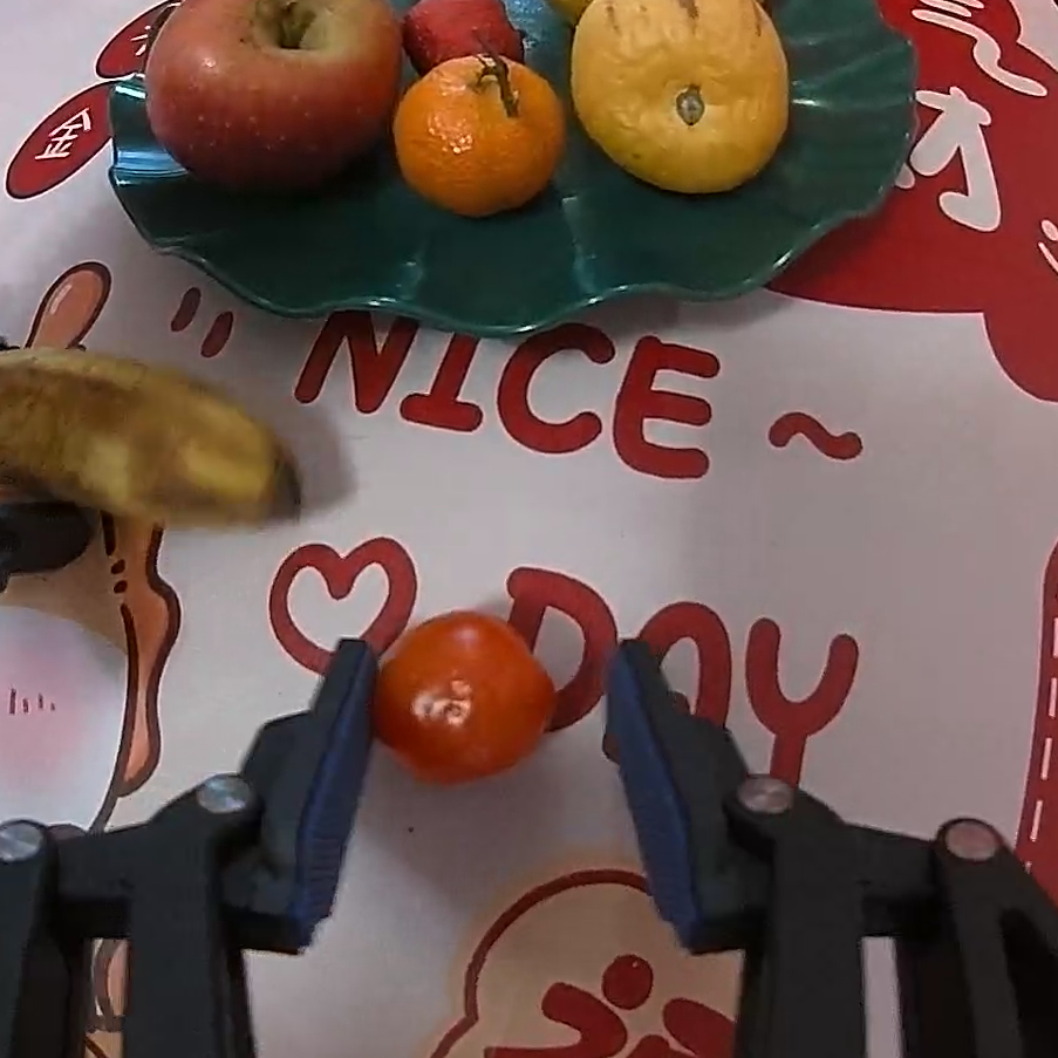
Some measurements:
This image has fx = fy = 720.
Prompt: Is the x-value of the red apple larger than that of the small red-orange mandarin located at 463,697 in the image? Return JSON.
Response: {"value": "no"}

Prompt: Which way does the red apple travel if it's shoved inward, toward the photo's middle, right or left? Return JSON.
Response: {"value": "right"}

